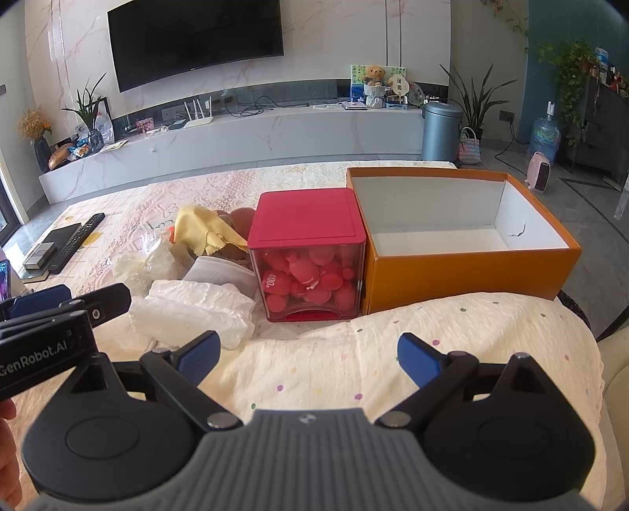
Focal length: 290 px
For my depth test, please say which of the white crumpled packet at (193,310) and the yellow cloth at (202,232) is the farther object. The yellow cloth.
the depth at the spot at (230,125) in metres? Around 1.637 m.
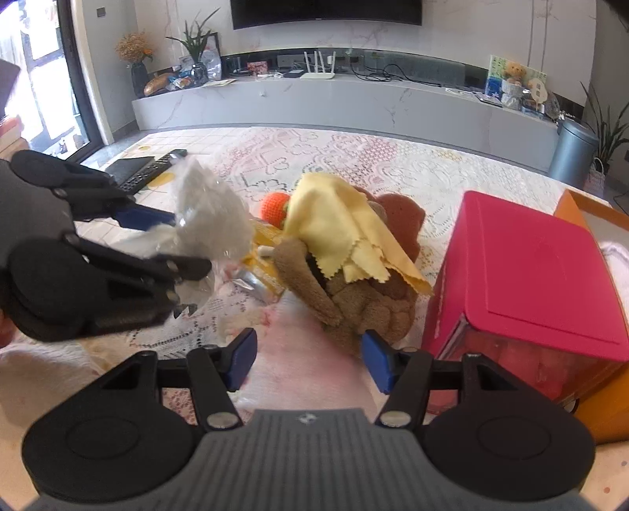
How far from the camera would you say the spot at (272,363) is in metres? Around 0.220 m.
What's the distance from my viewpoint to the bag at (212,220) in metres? Around 0.172 m.
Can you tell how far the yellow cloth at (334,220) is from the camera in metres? Around 0.191 m.
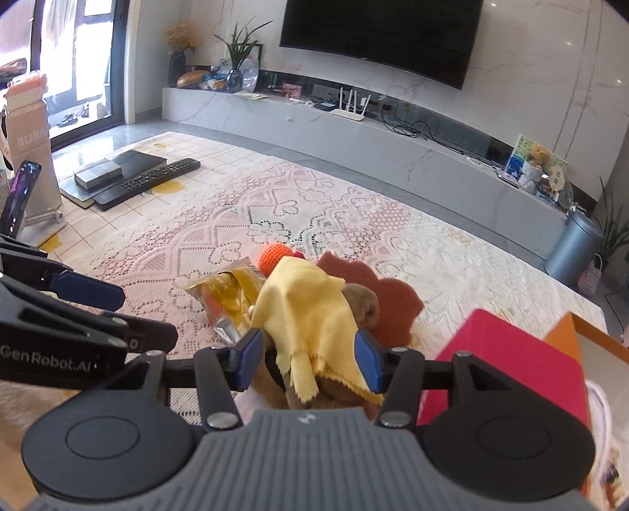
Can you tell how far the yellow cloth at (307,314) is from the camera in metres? Around 0.196 m.
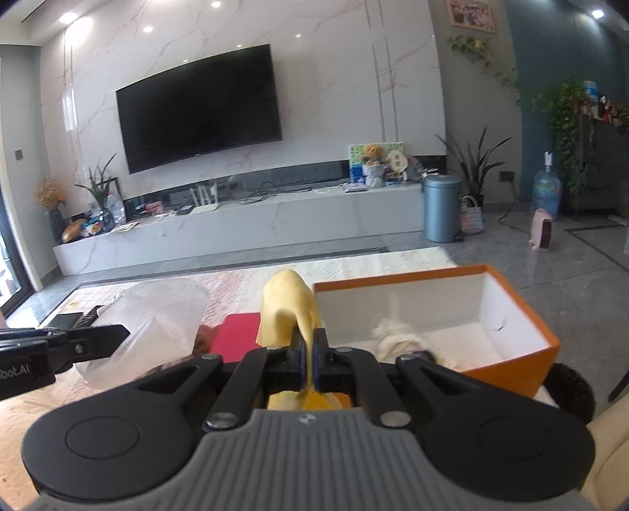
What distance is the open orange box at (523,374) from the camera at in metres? Around 0.246 m.
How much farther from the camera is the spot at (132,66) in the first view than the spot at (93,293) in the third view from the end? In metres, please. 1.289 m.
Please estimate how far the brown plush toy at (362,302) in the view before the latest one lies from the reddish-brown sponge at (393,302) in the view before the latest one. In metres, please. Around 0.071 m.
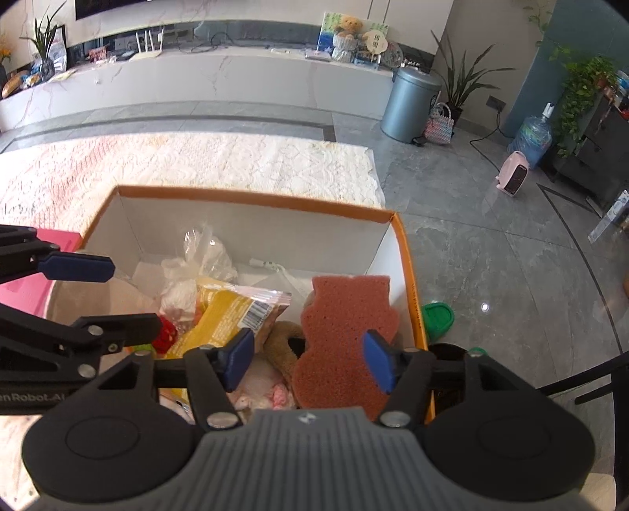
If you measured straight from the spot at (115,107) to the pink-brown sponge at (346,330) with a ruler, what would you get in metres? Around 2.018 m.
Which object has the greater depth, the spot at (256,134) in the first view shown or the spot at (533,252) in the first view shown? The spot at (256,134) in the first view shown.
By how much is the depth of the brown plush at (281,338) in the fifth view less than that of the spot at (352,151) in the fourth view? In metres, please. 1.673 m.
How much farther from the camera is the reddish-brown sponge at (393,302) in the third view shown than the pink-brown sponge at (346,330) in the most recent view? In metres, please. 0.083 m.
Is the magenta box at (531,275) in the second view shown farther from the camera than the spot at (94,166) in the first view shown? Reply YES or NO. NO.
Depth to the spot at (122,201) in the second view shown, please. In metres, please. Around 0.160 m.
